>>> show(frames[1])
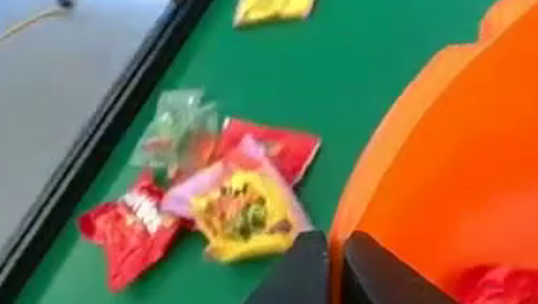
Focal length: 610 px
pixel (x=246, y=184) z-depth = 36.8 cm
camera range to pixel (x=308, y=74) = 43.9 cm
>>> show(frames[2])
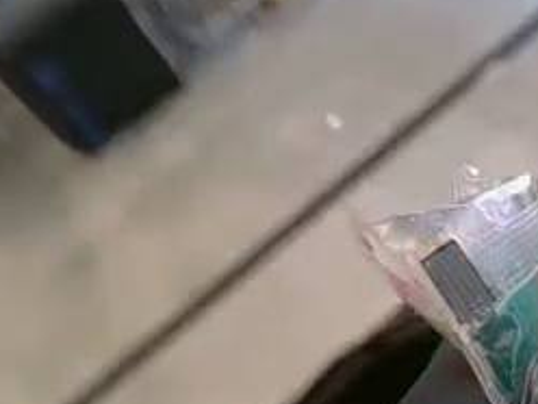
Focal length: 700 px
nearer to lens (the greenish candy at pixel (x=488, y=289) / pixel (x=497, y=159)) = the greenish candy at pixel (x=488, y=289)
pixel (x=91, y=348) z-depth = 205.2 cm
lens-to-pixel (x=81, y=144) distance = 279.7 cm
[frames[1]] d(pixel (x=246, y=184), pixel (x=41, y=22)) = 254.6 cm
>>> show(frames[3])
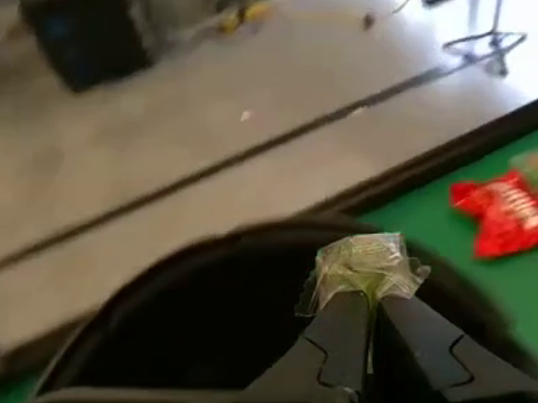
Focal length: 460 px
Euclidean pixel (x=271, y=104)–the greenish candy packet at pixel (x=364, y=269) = 210.7 cm
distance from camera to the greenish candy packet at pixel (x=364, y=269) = 10.7 cm
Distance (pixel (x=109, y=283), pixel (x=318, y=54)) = 158.3 cm
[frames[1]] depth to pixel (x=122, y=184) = 45.1 cm
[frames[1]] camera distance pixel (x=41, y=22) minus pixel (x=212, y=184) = 226.6 cm
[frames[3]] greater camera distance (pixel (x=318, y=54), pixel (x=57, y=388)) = pixel (x=318, y=54)
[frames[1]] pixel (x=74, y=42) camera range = 241.6 cm
